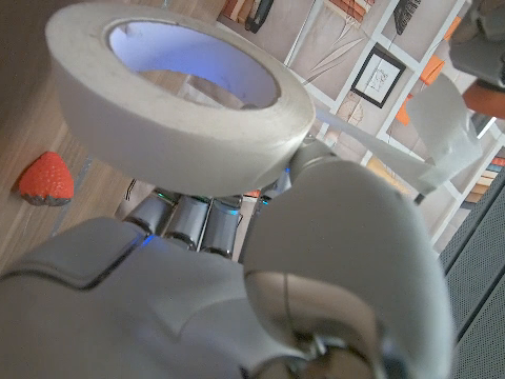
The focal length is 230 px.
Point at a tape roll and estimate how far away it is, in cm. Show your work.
Location: (198, 148)
Edge pixels: (51, 56), (296, 148)
Apparent size = sqrt((296 - 51)**2 + (148 - 56)**2) = 262 px
Real size ~ 8.8 cm
Distance = focal length * real size / apparent size = 230 * 8.8 / 262 = 7.7 cm
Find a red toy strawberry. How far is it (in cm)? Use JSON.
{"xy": [46, 180], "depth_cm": 21.4}
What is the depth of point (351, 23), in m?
0.558
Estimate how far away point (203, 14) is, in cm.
44.3
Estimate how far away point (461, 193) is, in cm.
65.4
